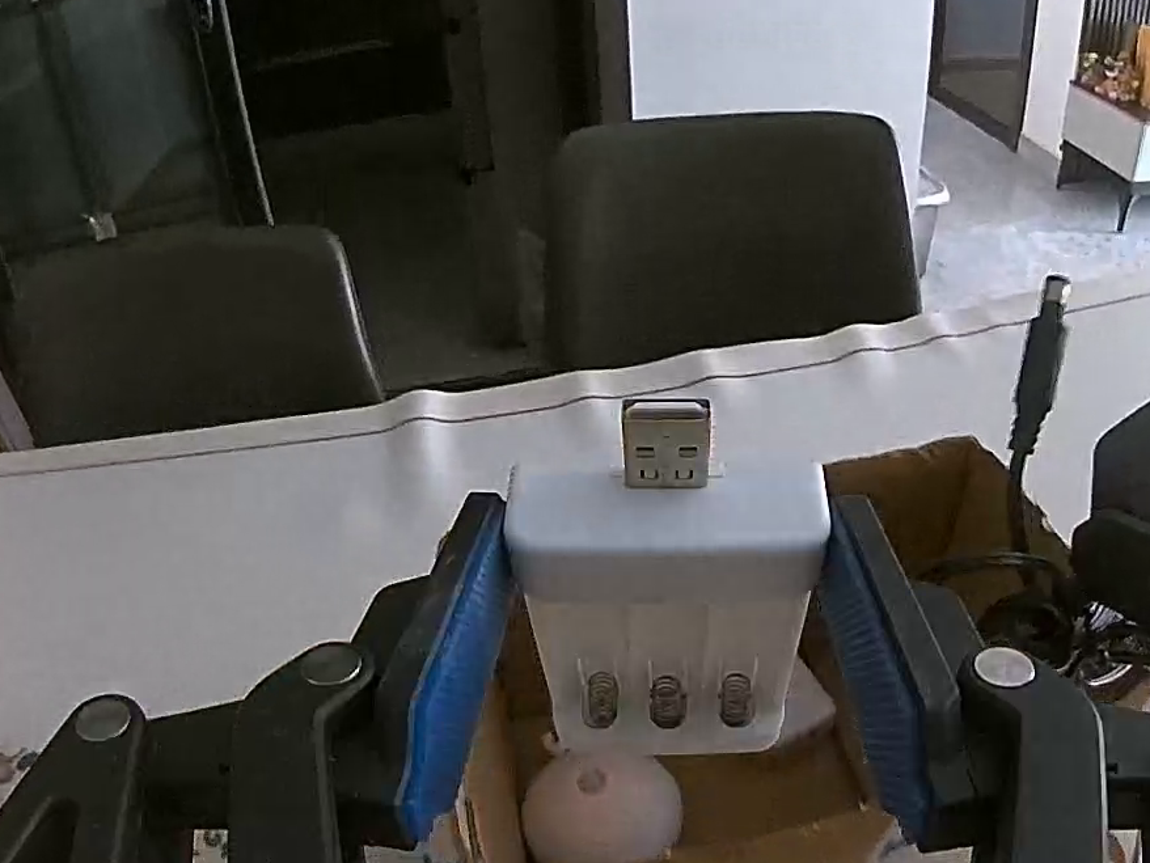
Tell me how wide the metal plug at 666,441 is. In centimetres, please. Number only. 1.3
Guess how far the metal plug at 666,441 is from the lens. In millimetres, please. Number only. 112
